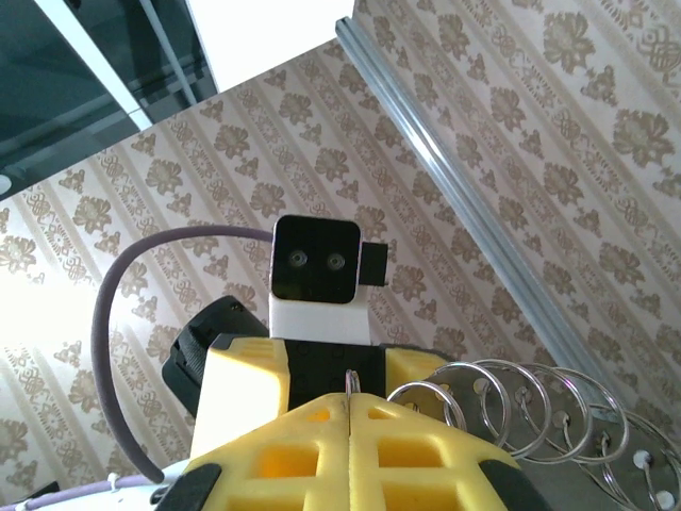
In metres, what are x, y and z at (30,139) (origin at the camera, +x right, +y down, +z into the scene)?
(-2.208, -0.811, 2.894)

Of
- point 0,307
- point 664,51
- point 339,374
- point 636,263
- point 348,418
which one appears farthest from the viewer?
point 0,307

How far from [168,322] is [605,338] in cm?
74.5

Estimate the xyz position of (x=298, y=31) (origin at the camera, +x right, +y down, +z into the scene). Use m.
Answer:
(-0.142, -0.706, 1.303)

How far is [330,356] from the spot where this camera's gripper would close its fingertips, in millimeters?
97

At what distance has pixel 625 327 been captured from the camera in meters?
0.631

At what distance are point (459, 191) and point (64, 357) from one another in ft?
2.494

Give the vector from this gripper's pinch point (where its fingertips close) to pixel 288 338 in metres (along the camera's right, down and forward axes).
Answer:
(-0.027, 0.004, 0.105)

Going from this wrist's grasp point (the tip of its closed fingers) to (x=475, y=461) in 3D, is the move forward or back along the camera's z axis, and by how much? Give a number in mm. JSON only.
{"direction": "back", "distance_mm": 31}

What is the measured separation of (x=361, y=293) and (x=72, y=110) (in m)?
3.469

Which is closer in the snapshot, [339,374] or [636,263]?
[339,374]

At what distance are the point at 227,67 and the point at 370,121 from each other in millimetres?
1602

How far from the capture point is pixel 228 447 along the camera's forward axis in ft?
0.225

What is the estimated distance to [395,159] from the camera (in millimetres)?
825

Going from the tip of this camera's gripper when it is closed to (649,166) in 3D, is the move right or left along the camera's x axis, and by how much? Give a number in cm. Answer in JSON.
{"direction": "right", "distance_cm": 34.2}

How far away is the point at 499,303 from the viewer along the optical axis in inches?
31.12

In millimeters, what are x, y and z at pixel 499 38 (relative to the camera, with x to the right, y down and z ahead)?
(207, -287, 546)

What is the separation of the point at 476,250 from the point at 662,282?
320 millimetres

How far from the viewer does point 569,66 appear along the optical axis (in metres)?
0.478

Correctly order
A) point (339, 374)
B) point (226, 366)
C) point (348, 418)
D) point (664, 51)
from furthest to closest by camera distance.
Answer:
point (664, 51) → point (339, 374) → point (226, 366) → point (348, 418)

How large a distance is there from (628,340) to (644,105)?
380mm

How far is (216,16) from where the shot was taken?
1.846 metres

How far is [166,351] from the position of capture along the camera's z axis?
716mm

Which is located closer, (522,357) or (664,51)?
(664,51)

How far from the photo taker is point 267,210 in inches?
30.72

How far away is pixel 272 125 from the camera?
81.0 centimetres

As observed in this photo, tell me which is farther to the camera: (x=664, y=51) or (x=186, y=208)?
(x=186, y=208)
